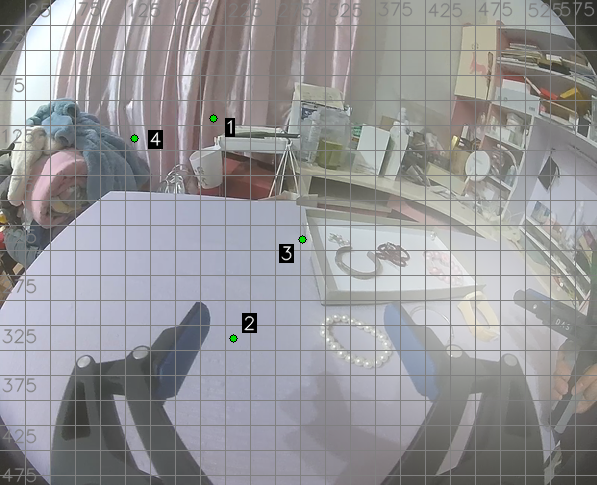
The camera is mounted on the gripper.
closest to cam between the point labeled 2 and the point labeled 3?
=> The point labeled 2
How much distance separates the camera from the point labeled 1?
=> Roughly 0.870 metres
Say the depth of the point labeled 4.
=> Roughly 0.826 metres
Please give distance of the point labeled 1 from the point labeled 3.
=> Roughly 0.847 metres
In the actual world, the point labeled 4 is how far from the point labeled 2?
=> Roughly 1.146 metres
